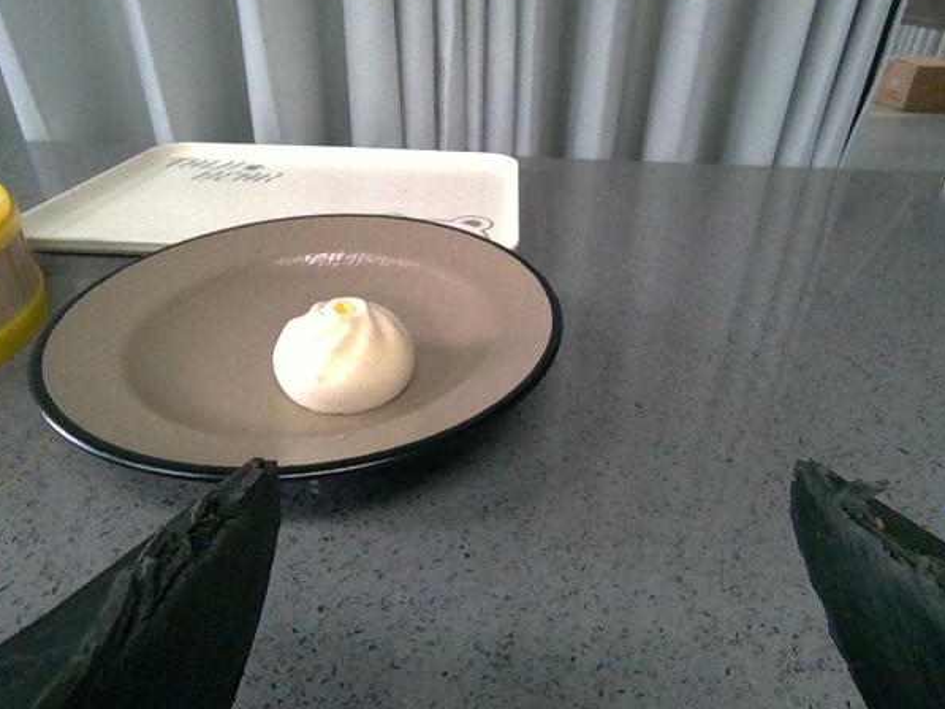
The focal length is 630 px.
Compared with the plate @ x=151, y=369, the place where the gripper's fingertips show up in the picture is lower.
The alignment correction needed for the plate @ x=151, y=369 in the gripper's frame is 149 millimetres left and 81 millimetres down.
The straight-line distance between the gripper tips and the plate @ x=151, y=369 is 231 millimetres.
